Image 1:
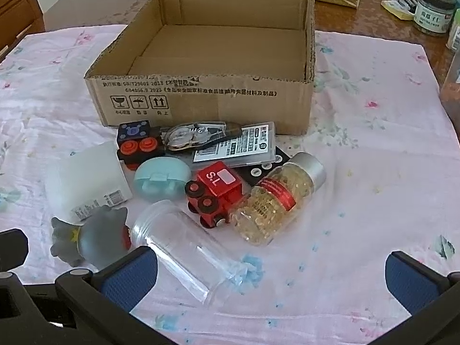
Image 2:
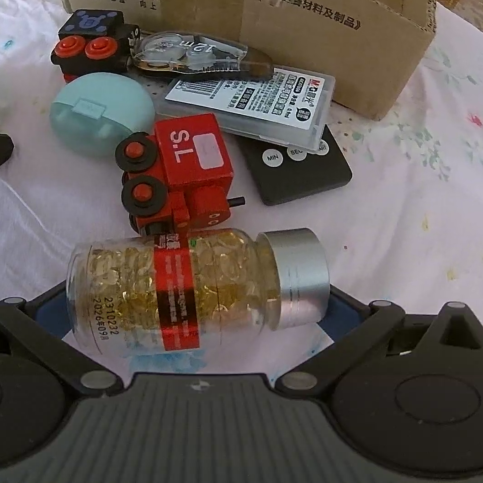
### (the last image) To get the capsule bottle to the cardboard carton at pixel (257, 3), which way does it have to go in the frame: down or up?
Up.

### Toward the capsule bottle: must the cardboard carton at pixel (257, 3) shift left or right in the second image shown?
Left.

